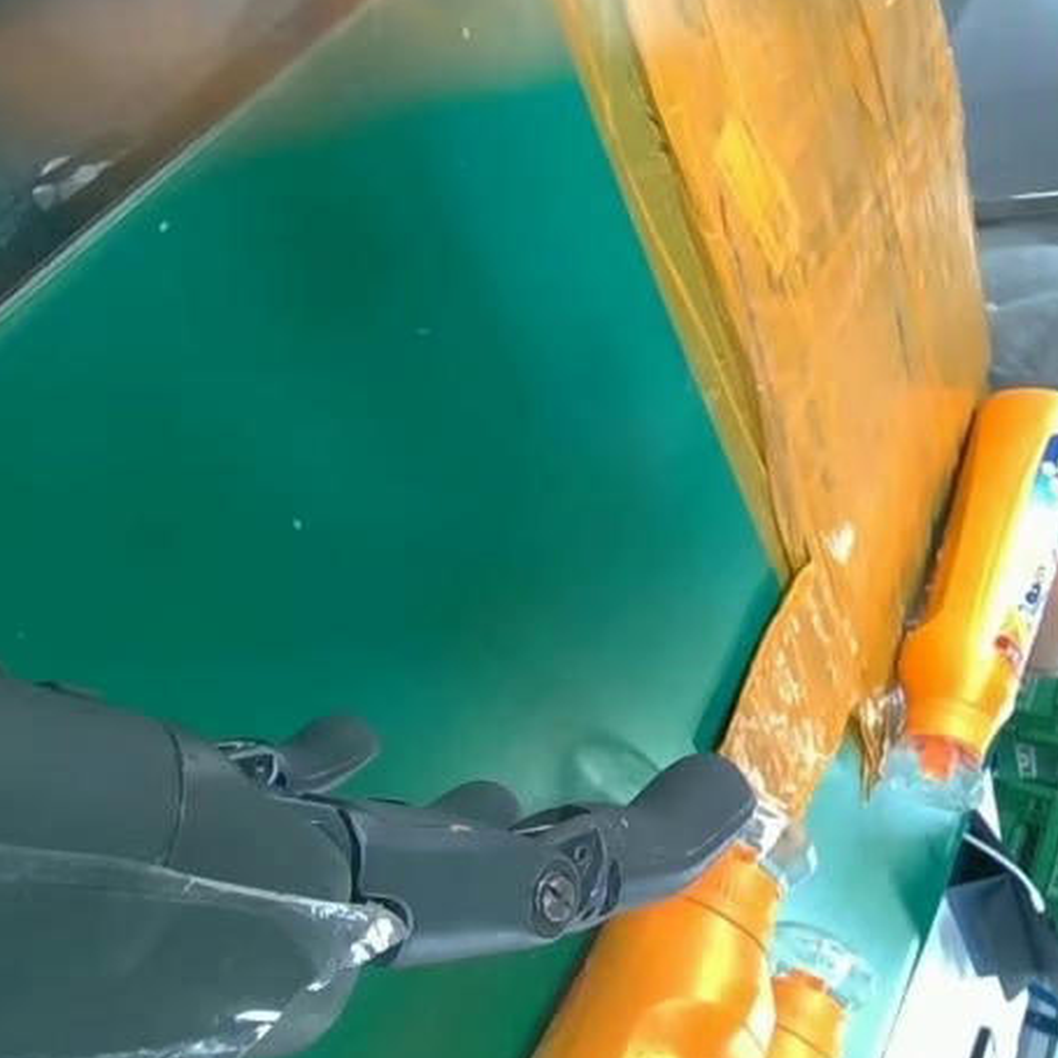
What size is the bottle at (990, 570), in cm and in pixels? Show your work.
Physical size ≈ 27.9 cm
Opposite edges: (922, 791), (1047, 391)
Size in pixels = √((1047 - 922)² + (791 - 391)²) = 419 px
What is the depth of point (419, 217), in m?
0.29
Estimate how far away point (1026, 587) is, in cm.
61.3
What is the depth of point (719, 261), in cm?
41.5
